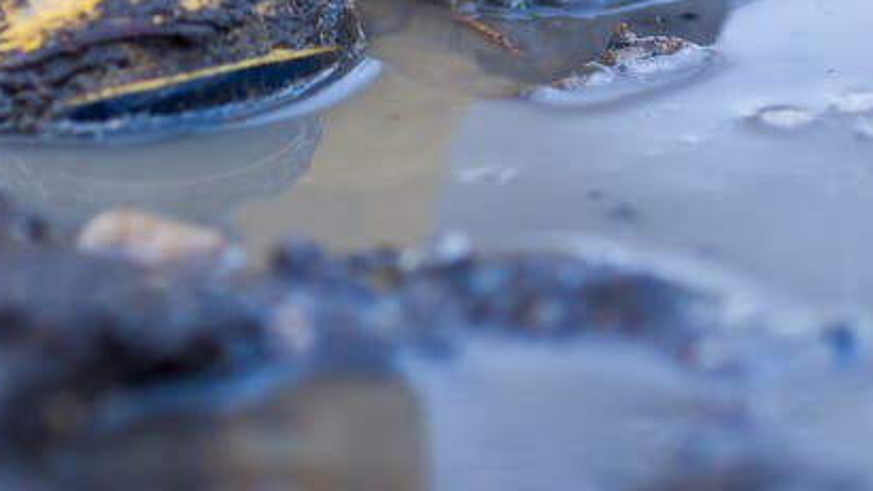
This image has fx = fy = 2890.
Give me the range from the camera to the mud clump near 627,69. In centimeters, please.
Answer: 57.7 centimeters
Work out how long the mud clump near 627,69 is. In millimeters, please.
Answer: 38 millimeters
